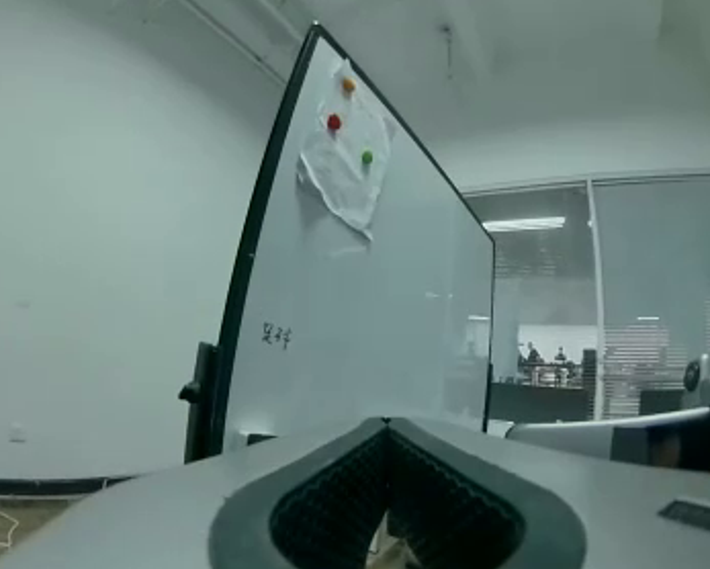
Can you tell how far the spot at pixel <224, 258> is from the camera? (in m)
The spot at pixel <224, 258> appears at a camera distance of 2.00 m.
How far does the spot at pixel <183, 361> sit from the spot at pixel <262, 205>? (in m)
The Euclidean distance from the spot at pixel <262, 205> to the spot at pixel <183, 361> measures 1.78 m.
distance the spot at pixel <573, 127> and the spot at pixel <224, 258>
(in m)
The distance separating the spot at pixel <573, 127> and the spot at pixel <224, 258> is roughly 2.74 m.
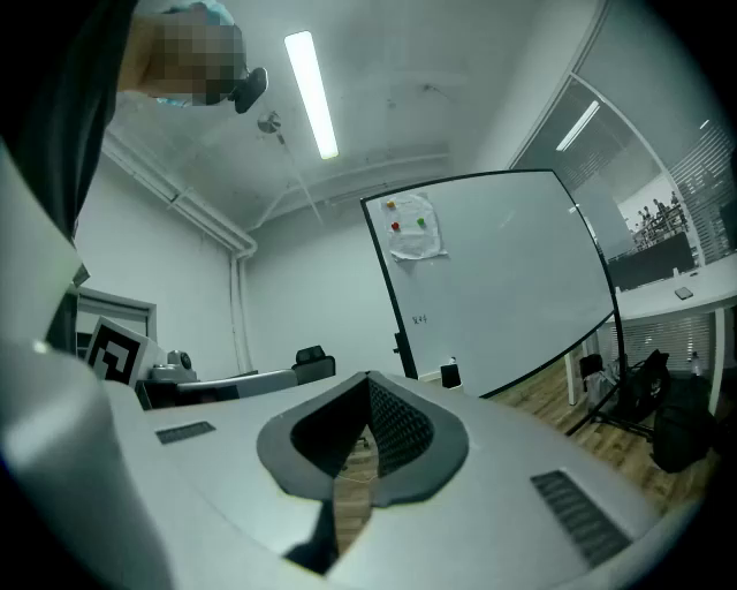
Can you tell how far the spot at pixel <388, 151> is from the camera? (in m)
The spot at pixel <388, 151> appears at a camera distance of 2.19 m.
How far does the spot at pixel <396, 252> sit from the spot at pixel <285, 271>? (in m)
The Euclidean distance from the spot at pixel <285, 271> to the spot at pixel <396, 252> measures 2.25 m.
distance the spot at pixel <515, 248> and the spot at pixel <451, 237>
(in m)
The distance separating the spot at pixel <515, 248> and the spot at pixel <451, 237> is roughly 0.27 m.
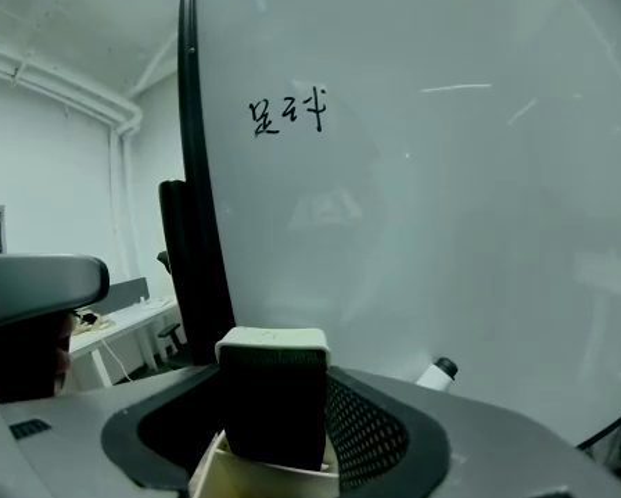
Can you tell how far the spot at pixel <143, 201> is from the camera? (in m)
The spot at pixel <143, 201> appears at a camera distance of 1.81 m.
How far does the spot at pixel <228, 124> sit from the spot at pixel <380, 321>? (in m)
The Euclidean distance from the spot at pixel <380, 321> to the spot at pixel <228, 124> measures 0.14 m.
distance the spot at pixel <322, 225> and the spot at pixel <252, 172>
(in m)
The distance separating the spot at pixel <322, 225> and the spot at pixel <252, 172> is roughly 0.05 m.
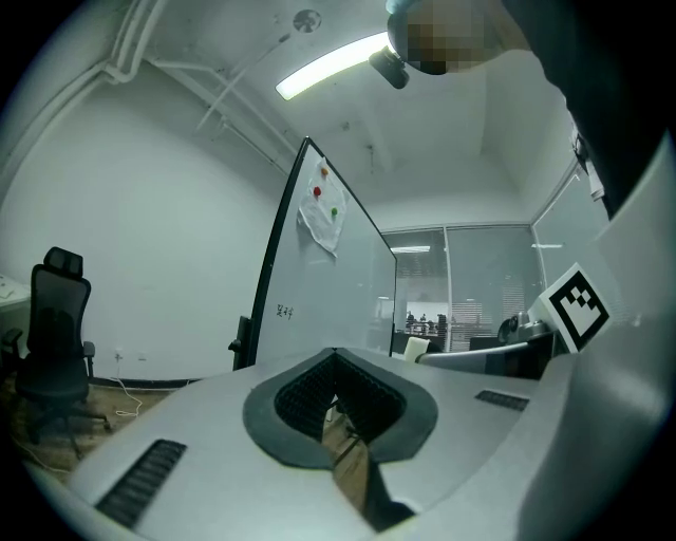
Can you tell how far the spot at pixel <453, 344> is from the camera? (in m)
The spot at pixel <453, 344> appears at a camera distance of 1.42 m.
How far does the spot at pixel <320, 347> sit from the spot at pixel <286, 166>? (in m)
The Euclidean distance from the spot at pixel <286, 166> to the spot at pixel <320, 347> measures 2.82 m.
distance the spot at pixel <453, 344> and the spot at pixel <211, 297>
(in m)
The distance separating the spot at pixel <453, 344> and the spot at pixel <211, 297> is roughly 2.68 m.
